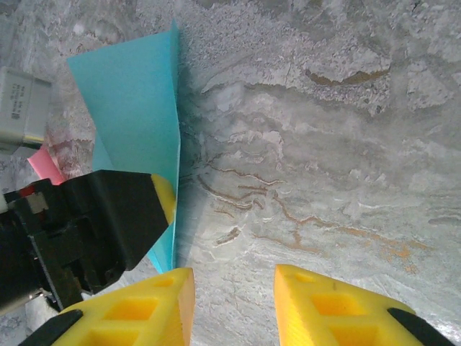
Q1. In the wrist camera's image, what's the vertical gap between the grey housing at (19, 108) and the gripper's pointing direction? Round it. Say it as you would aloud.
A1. Four centimetres up.

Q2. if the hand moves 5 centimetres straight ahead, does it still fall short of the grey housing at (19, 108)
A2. Yes.

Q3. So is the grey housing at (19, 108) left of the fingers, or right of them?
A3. Left.

